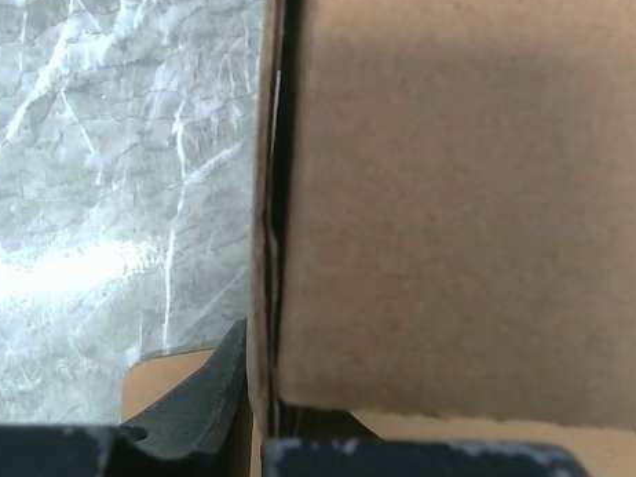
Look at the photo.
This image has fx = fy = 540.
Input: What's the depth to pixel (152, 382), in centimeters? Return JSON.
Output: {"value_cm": 21.2}
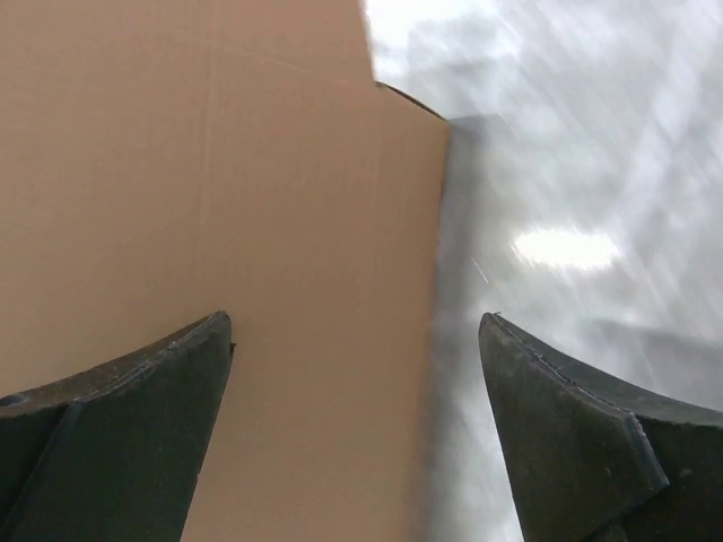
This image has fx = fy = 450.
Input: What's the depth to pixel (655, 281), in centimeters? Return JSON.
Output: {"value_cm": 17.1}
